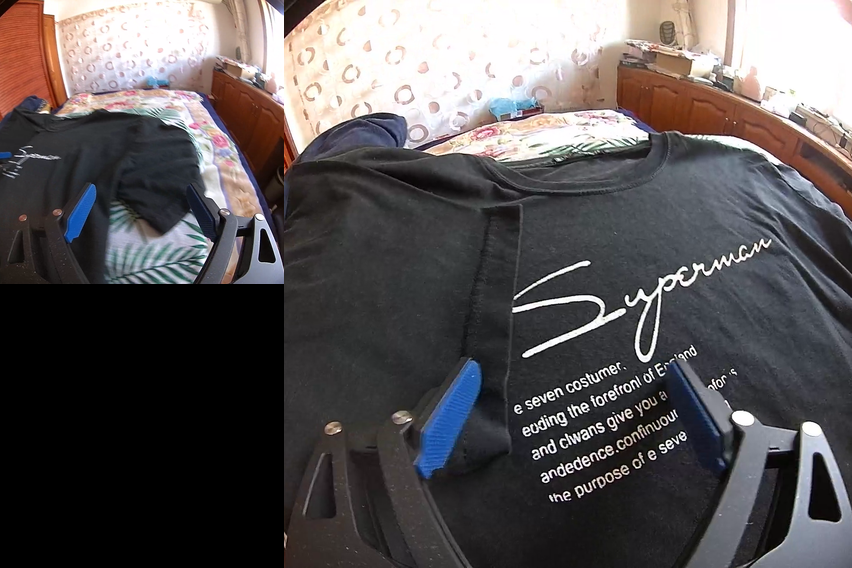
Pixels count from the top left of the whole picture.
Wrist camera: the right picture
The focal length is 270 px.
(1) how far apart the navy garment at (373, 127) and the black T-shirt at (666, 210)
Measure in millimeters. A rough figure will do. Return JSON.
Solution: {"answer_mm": 260}
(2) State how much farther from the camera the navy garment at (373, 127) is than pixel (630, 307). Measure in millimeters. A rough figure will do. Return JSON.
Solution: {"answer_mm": 27}
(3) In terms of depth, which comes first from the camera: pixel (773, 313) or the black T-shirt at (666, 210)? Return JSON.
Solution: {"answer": "pixel (773, 313)"}
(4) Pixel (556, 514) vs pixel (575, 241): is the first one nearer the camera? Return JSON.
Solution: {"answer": true}
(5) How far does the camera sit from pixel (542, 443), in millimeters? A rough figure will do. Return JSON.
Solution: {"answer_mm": 94}
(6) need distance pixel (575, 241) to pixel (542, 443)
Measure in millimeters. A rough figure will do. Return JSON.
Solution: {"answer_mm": 115}
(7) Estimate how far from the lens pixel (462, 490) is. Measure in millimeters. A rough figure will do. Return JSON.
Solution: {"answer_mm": 77}
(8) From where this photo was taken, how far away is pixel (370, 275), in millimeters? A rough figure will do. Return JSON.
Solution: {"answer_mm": 112}
